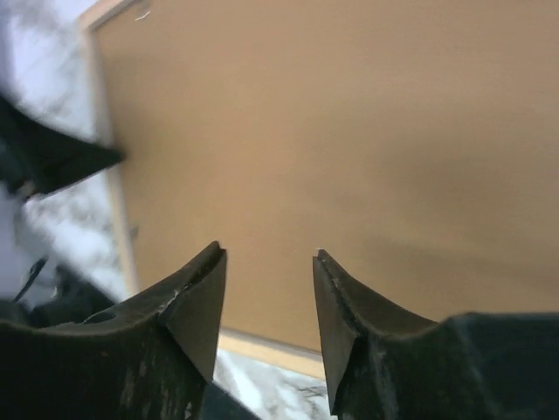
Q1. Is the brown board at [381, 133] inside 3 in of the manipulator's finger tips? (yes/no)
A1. no

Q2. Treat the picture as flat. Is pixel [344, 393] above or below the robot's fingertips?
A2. below

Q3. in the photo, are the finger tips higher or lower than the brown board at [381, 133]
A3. lower

